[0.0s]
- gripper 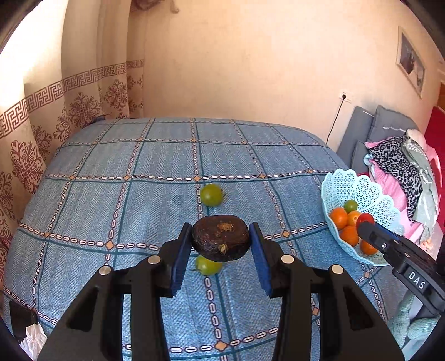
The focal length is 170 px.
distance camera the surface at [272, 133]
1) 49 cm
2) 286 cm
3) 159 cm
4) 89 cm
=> 1)
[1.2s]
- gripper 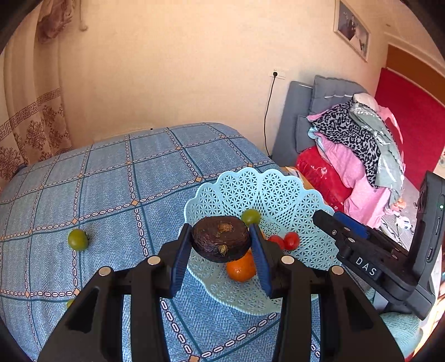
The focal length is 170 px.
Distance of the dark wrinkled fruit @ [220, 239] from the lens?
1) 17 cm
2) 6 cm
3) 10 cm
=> 3)
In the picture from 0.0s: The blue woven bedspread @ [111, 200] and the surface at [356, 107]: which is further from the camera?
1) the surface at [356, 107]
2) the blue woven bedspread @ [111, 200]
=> 1)
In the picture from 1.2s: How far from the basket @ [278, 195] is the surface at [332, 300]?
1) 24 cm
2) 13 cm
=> 1)
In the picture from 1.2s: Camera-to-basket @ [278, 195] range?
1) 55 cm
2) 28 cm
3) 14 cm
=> 2)
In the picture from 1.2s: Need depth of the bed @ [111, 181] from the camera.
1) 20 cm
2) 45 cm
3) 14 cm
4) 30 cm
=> 4)
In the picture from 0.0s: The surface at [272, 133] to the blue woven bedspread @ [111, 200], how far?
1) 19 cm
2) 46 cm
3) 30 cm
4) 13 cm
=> 2)
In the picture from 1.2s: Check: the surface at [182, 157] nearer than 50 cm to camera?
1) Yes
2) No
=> 1)
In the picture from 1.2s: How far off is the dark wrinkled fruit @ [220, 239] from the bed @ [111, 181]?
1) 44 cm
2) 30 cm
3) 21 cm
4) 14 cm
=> 2)
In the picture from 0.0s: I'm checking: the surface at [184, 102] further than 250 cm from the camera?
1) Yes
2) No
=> 2)
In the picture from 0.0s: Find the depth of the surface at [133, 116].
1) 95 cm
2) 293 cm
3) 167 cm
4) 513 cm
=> 1)
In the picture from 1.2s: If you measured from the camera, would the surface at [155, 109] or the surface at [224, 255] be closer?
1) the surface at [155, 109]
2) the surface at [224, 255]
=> 2)
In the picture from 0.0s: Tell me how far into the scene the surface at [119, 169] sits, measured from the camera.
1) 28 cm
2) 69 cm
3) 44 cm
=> 1)
